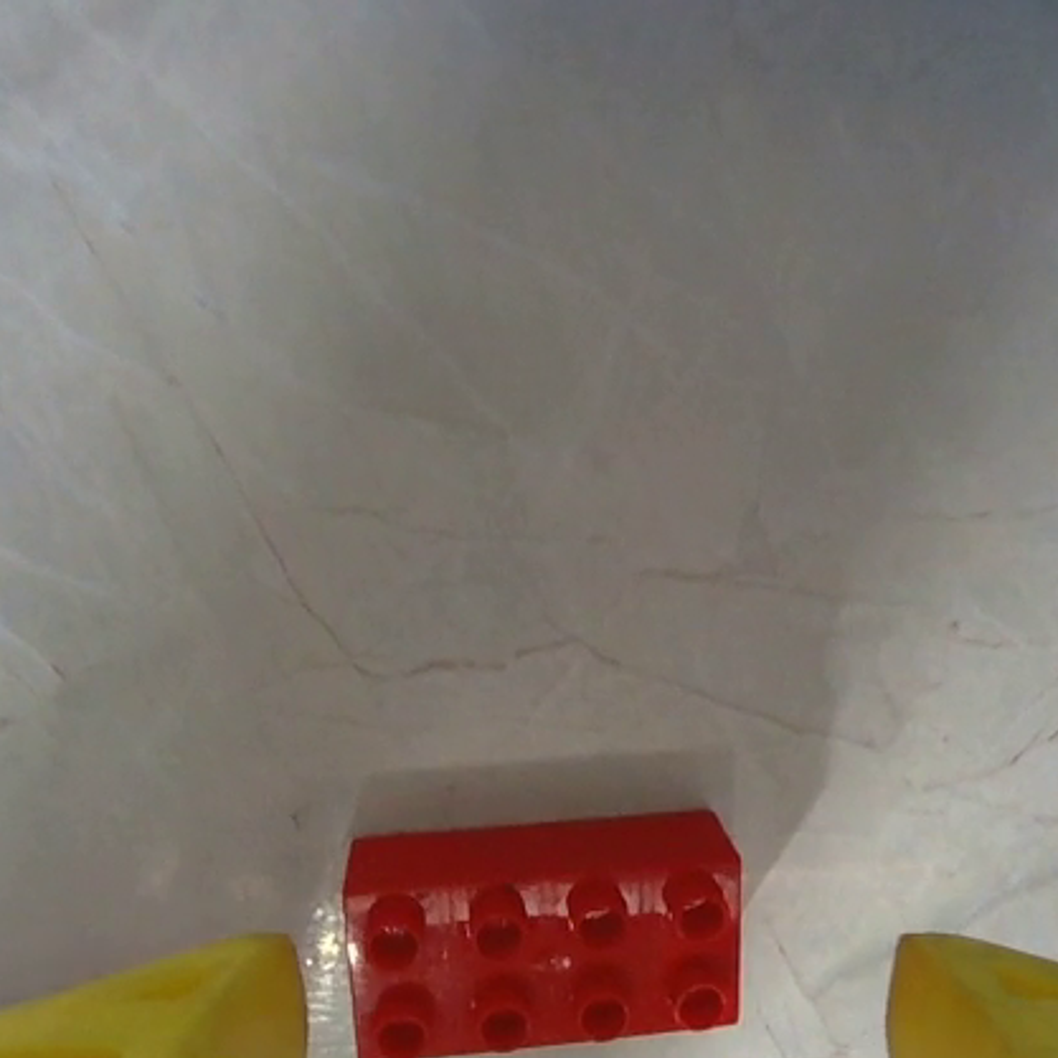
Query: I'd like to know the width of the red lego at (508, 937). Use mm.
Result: 35 mm.
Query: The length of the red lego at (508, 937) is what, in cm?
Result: 6.2 cm.
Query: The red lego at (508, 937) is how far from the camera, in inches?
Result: 6.2 in.
